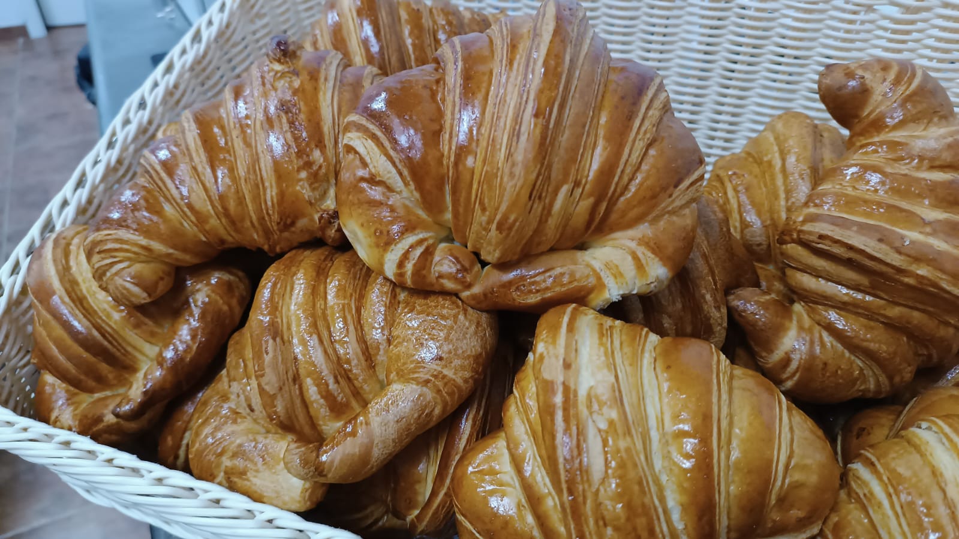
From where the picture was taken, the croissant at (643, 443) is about 29 cm away.
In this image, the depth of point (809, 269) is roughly 37 cm.
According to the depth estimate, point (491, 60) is 33 cm from the camera.
